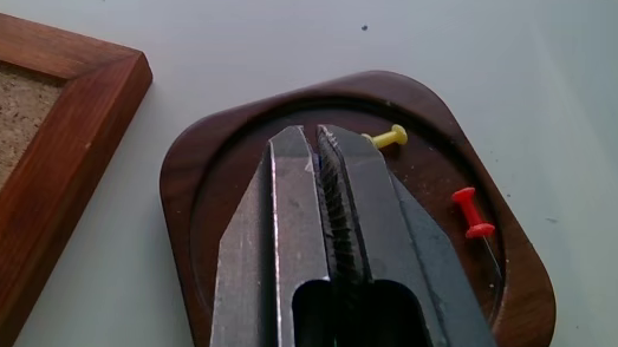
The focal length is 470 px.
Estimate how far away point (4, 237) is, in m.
0.128
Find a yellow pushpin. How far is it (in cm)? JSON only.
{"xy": [397, 135], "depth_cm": 14.4}
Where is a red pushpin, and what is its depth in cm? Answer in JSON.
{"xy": [481, 228], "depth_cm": 12.8}
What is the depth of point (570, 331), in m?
0.129
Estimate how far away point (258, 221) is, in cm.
7.0
